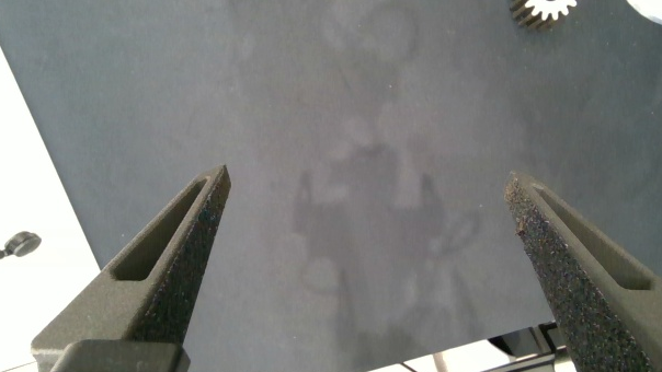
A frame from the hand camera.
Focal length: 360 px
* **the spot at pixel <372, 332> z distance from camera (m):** 0.334
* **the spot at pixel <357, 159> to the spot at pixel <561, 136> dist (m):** 0.177
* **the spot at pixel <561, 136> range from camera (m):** 0.301
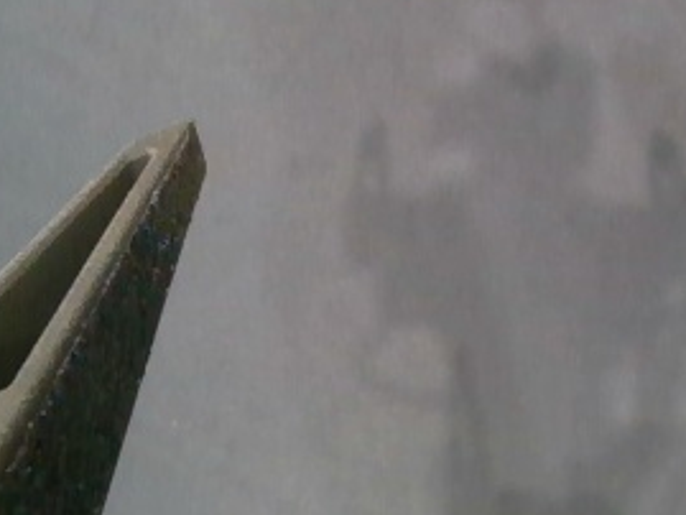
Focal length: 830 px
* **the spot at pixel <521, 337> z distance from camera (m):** 0.321
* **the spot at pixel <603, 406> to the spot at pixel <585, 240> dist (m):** 0.067
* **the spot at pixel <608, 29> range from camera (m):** 0.286
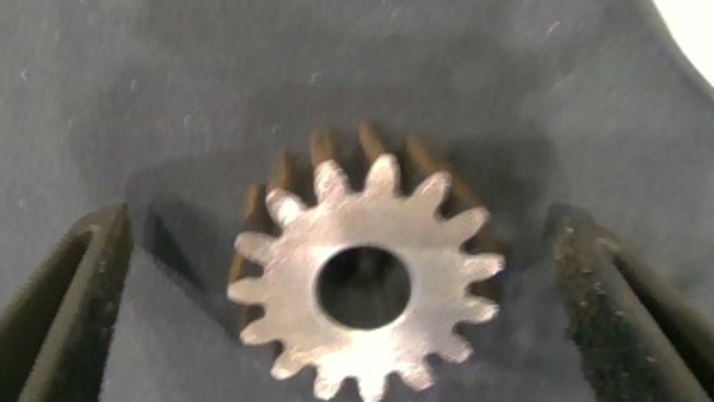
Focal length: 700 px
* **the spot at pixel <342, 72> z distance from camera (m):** 0.122
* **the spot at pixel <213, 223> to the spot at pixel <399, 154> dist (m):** 0.036
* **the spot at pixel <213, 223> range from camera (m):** 0.129
